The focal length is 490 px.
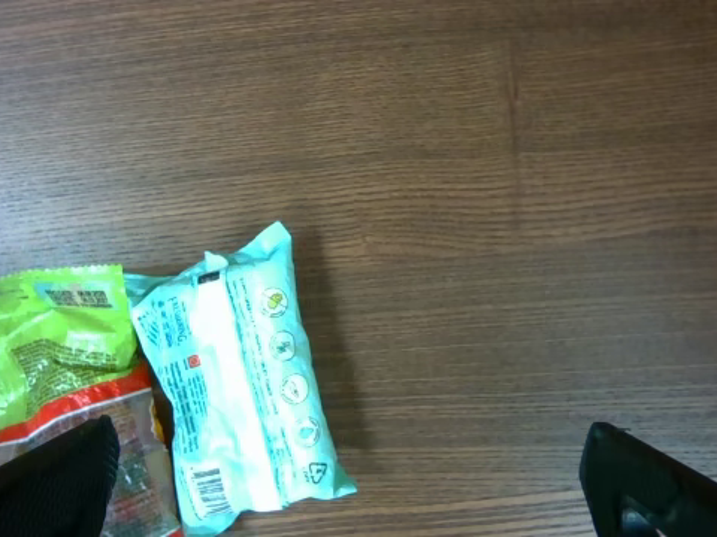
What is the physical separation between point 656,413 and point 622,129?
0.138m

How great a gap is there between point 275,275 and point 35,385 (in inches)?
4.99

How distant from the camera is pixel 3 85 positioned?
9.34 inches

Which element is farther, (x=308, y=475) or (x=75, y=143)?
(x=75, y=143)

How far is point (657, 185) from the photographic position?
0.234 metres

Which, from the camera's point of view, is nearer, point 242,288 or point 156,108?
point 242,288

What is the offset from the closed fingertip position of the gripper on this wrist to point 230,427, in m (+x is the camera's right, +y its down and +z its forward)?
(-0.052, 0.033, 0.110)

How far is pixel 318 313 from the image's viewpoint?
0.234 metres

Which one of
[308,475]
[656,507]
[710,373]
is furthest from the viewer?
[710,373]

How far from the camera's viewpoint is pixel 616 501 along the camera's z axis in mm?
84

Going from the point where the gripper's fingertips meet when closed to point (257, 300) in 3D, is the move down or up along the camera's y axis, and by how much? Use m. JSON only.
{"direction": "up", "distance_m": 0.021}

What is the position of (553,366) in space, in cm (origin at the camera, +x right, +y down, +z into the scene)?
(9.3, 4.7, 23.3)

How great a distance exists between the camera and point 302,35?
236 mm

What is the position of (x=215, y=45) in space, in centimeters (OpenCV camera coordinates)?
(-7.1, -11.0, 23.7)

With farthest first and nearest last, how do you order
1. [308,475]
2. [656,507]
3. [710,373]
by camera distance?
[710,373], [308,475], [656,507]

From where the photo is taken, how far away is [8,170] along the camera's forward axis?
237 mm

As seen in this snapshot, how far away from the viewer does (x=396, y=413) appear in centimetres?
23.4

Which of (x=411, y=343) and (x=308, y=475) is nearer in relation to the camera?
(x=308, y=475)

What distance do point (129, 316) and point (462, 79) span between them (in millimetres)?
192

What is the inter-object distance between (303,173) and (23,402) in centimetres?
17.1

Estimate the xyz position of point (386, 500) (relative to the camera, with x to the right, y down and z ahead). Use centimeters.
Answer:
(1.3, 11.2, 23.4)

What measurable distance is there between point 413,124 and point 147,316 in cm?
15.1

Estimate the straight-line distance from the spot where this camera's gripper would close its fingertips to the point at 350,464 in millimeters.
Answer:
152

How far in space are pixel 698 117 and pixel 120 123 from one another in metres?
0.282

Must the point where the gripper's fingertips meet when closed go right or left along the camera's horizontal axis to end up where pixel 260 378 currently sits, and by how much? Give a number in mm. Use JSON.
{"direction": "left", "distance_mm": 39}

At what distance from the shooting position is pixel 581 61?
0.235 meters

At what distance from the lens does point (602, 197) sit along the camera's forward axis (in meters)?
0.234
